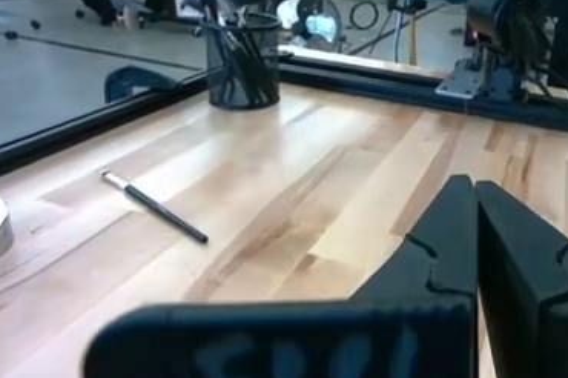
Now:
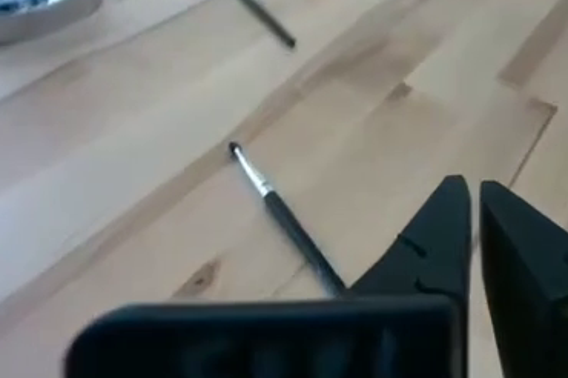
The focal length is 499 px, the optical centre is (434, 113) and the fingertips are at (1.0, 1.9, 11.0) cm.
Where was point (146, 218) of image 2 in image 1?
out of view
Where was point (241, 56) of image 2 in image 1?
[158, 260]
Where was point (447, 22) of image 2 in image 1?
[341, 196]
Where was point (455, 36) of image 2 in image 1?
[349, 206]
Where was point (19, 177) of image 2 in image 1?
out of view
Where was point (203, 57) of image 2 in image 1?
[121, 269]
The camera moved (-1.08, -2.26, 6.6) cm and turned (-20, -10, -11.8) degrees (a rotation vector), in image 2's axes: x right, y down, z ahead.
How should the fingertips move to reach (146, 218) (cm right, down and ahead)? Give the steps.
Match in image 1: out of view, so can't triangulate
Depth by eye ≈ 21.6 cm
Right of the camera = (x - centre x) × depth / focal length = (146 - 434) × 21.6 / 499 = -12.5 cm
Down from the camera = (y - centre y) × depth / focal length = (218 - 113) × 21.6 / 499 = 4.5 cm
From the fingertips = (right, down, depth) - fingertips = (-12.5, 4.5, 21.6) - (1.0, 1.9, 11.0) = (-13.5, 2.6, 10.6) cm
Would the fingertips close on that exact spot? no
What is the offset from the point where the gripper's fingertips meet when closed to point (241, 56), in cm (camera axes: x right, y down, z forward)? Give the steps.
Match in image 1: (158, 260)
Lens distortion: small, but there's too little parallax to triangulate reliably
Depth by eye ≈ 30.0 cm
Right of the camera = (x - centre x) × depth / focal length = (241 - 434) × 30.0 / 499 = -11.6 cm
Down from the camera = (y - centre y) × depth / focal length = (56 - 113) × 30.0 / 499 = -3.4 cm
From the fingertips = (right, down, depth) - fingertips = (-11.6, -3.4, 30.0) - (1.0, 1.9, 11.0) = (-12.6, -5.3, 19.0) cm
Would the fingertips close on that exact spot? no
